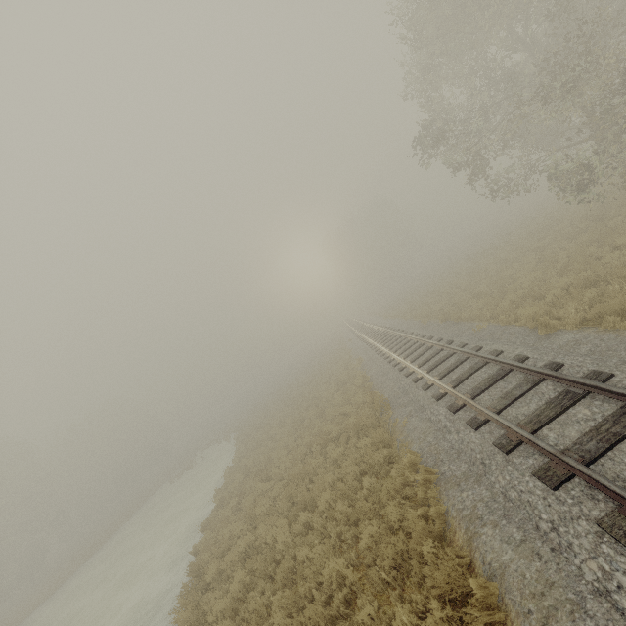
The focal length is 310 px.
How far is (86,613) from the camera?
18.4 m

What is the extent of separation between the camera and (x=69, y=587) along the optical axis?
2655 cm

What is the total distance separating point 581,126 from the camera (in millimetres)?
17297

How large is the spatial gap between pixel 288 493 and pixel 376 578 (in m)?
6.28

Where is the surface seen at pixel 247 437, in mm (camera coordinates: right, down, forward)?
(-5816, 11150, 27984)

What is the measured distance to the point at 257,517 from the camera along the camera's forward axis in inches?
466

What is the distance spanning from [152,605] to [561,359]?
1745 cm

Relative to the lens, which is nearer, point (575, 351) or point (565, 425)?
point (565, 425)

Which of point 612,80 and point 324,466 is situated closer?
point 324,466

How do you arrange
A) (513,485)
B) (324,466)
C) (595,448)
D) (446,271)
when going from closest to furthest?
(595,448) < (513,485) < (324,466) < (446,271)

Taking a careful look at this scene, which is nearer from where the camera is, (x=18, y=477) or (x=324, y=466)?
(x=324, y=466)

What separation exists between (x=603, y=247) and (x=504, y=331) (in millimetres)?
5496

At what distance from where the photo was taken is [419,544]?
5.88m

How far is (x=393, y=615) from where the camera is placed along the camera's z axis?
5.41 metres

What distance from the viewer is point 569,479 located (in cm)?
470

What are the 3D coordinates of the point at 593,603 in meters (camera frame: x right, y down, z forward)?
(3.12, 3.23, 3.48)

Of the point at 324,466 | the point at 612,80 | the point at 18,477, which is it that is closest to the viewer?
the point at 324,466
